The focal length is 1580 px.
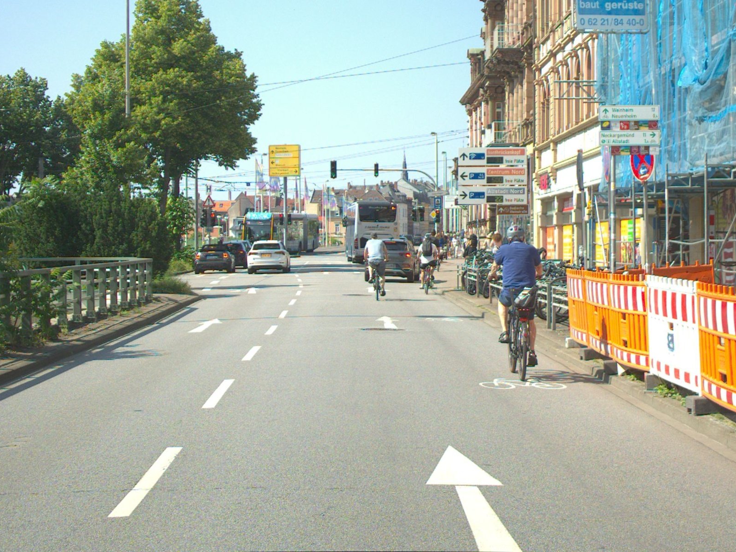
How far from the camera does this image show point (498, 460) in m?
11.4

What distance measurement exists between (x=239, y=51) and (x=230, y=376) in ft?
184

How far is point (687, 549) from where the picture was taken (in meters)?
8.21

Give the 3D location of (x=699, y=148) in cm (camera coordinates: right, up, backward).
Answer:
(578, 220, -2748)

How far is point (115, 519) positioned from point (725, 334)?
5968mm

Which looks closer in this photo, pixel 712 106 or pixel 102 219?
pixel 712 106

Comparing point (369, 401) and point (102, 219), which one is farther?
point (102, 219)

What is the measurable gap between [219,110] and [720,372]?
60663mm

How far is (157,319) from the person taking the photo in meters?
32.1

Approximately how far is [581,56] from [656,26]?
80.3 feet

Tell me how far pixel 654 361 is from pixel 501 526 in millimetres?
7832

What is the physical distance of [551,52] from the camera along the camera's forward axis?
208ft

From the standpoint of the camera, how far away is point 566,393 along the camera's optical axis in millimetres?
16843

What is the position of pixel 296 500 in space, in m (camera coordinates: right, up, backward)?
(-0.43, -1.35, -9.51)

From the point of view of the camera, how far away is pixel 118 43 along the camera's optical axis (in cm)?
7304

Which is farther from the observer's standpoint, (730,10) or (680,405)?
(730,10)

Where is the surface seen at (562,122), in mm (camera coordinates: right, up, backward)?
(7553, 5930, -61193)

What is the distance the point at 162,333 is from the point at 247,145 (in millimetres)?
44041

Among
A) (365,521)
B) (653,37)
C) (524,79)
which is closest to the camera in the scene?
(365,521)

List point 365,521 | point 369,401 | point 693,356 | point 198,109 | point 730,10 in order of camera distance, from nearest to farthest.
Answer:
1. point 365,521
2. point 693,356
3. point 369,401
4. point 730,10
5. point 198,109

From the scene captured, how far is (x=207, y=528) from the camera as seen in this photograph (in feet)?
28.1

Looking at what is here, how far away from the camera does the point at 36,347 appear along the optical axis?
22657mm

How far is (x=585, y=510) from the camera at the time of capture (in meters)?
9.37
